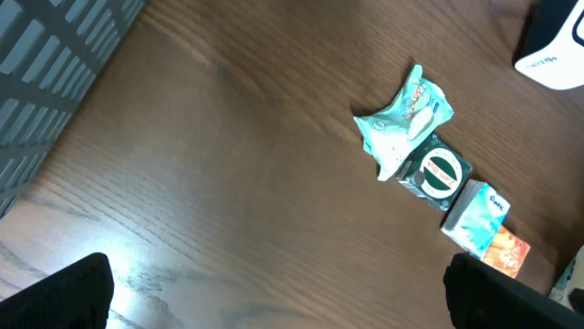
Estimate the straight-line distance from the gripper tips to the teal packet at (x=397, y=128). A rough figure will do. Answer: Estimated at 12 inches.
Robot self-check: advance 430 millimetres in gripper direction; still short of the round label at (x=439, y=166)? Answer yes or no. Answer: no
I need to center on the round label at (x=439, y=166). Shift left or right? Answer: Right, as far as I can tell.
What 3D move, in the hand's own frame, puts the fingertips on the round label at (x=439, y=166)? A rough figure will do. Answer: Shift 7 inches right, 4 inches down and 10 inches forward.
